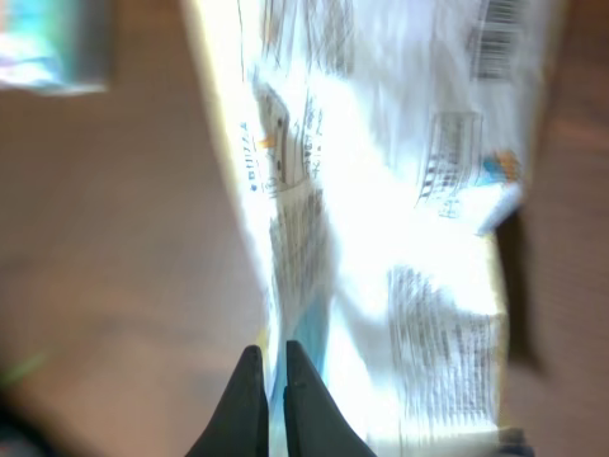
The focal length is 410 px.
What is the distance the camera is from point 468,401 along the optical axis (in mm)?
217

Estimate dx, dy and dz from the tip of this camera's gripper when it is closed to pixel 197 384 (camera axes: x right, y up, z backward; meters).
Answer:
(-0.068, -0.078, -0.198)

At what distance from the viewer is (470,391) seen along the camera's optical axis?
216 mm

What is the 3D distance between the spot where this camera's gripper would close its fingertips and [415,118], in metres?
0.135

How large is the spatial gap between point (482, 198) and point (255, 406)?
153 millimetres

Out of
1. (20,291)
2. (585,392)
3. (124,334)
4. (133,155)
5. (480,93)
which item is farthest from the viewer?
(20,291)

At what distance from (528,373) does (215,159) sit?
19.1 centimetres

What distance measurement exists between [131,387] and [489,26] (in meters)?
0.336

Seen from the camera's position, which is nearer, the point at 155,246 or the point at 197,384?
the point at 155,246

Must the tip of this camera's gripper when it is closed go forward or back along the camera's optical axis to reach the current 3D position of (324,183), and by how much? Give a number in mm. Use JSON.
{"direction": "forward", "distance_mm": 113}

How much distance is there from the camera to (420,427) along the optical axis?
0.229m

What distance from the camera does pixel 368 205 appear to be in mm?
204

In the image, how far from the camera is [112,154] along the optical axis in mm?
255

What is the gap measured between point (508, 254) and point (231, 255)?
0.474 feet

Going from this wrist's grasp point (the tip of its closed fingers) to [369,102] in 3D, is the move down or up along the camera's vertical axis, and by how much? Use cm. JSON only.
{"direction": "up", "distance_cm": 9.2}

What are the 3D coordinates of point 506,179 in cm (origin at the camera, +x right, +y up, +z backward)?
(8.4, 2.1, -18.1)

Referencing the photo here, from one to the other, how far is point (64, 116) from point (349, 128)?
0.641 feet

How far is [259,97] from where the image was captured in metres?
0.207

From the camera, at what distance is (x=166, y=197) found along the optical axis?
250 millimetres

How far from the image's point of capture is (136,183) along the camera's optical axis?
255 mm

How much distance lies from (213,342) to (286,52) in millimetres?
186

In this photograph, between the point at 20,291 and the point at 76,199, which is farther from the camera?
the point at 20,291

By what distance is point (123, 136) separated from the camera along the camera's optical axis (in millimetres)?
247

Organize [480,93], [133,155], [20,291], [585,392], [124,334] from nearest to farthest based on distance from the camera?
[480,93] → [585,392] → [133,155] → [124,334] → [20,291]

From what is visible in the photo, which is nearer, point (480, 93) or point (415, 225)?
point (480, 93)

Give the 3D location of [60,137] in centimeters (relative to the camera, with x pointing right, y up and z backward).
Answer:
(-16.9, 6.3, -26.8)

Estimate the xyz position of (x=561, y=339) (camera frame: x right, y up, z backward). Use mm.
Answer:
(114, -49, -195)
